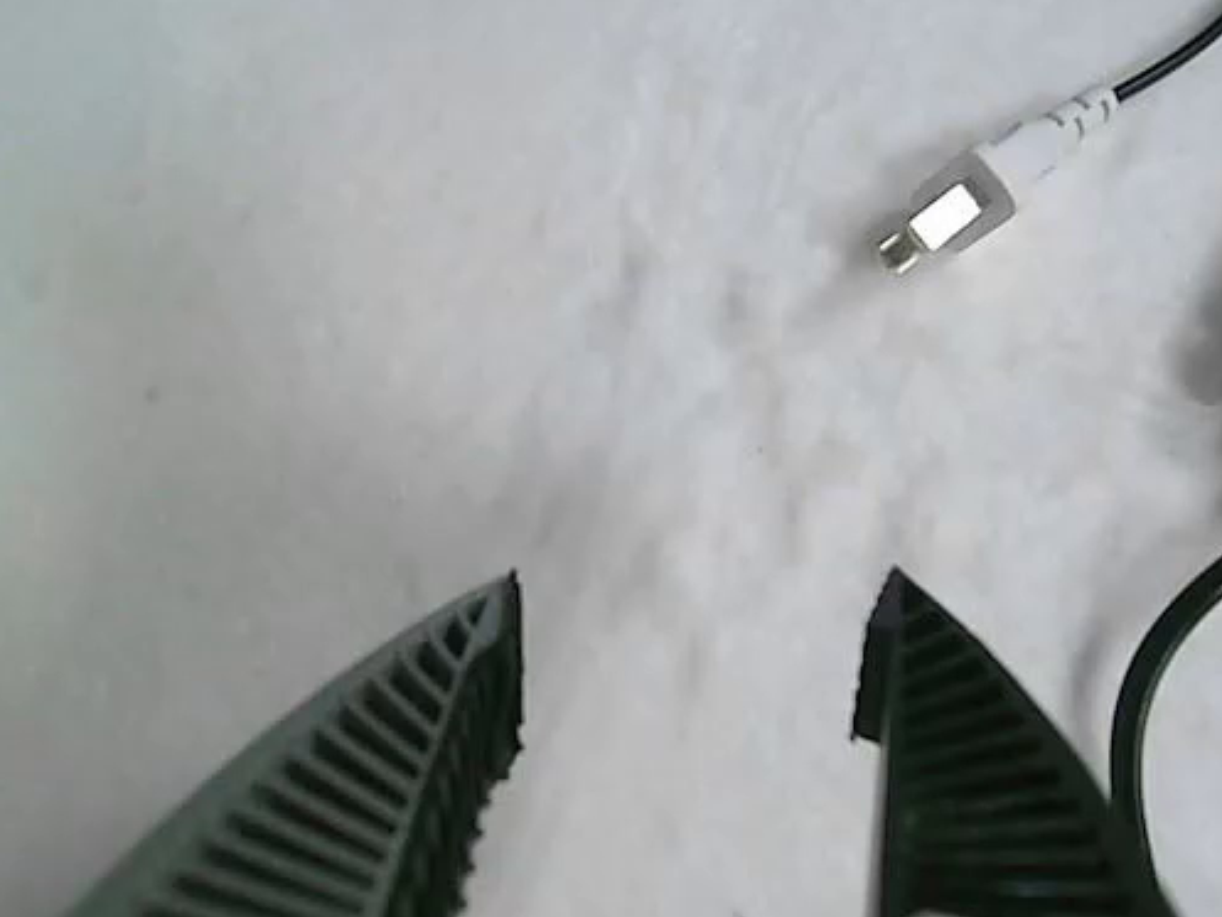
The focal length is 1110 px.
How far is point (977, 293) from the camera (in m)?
0.18
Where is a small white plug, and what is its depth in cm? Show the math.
Position in the image: (974, 195)
Edges: (884, 258), (1112, 96)
Apparent size = sqrt((1112 - 884)^2 + (258 - 96)^2) = 280 px
Real size ≈ 4.5 cm
Depth = focal length * real size / apparent size = 1110 * 4.5 / 280 = 17.8 cm
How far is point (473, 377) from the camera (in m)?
0.18
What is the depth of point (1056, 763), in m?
0.10
